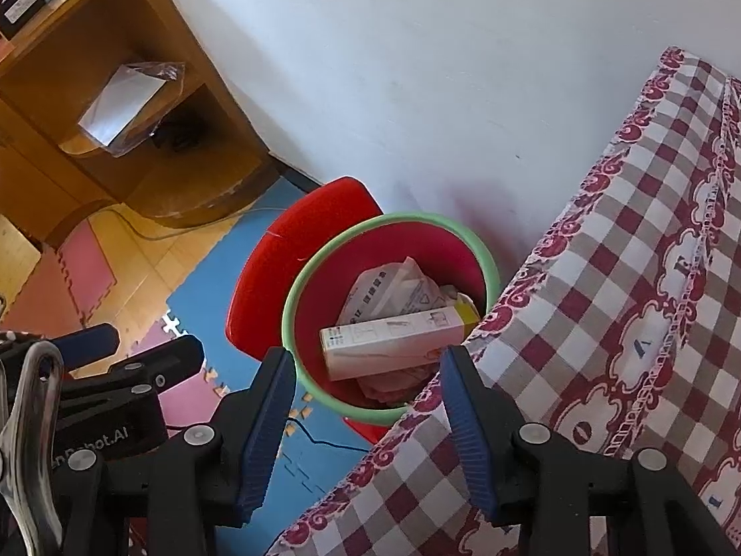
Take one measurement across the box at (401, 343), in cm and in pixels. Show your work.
True size: about 6.3 cm
Endpoints: (397, 317), (406, 368)
Size in pixels = sqrt((406 - 397)^2 + (368 - 317)^2) = 52 px
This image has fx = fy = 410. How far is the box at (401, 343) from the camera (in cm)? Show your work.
Depth = focal length * true size / size in pixels = 410 * 6.3 / 52 = 49.7 cm
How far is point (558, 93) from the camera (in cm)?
30.2
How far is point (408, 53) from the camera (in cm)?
39.2
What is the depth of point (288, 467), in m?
0.84
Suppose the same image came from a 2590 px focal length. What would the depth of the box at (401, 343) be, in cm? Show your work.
Depth = focal length * true size / size in pixels = 2590 * 6.3 / 52 = 313.8 cm
